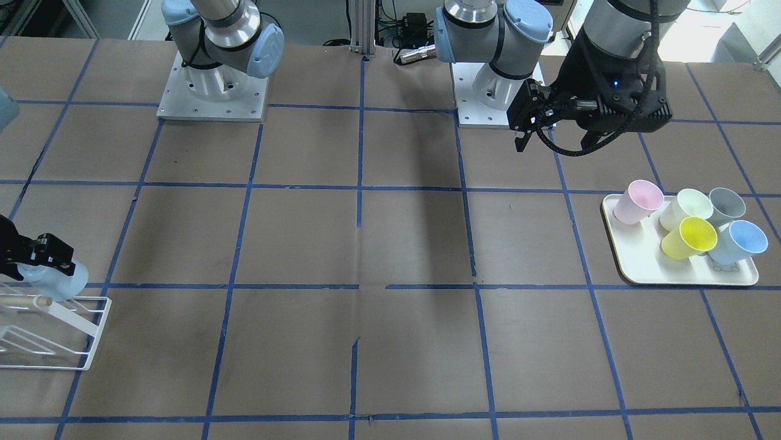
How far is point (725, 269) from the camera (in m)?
0.906
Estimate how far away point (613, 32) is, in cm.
39.2
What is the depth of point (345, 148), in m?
1.029
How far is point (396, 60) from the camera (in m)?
1.169
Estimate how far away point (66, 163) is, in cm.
97.2
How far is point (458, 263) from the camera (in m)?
0.889
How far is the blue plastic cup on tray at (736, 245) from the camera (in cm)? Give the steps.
True span ≈ 7.1 cm
Edges: (728, 229), (745, 261)
Apparent span = √((745 − 728)² + (261 − 229)²) = 36 px
Focal length ≈ 430 px
Depth = focal length × true span / apparent span = 430 × 7.1 / 36 = 84.8 cm
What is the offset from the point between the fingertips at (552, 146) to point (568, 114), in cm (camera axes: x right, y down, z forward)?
-1.0, -2.3, -7.8
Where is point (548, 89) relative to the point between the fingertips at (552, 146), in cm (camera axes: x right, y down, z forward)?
-3.9, -4.8, -9.1
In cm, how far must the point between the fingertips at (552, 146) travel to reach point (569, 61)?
14.1
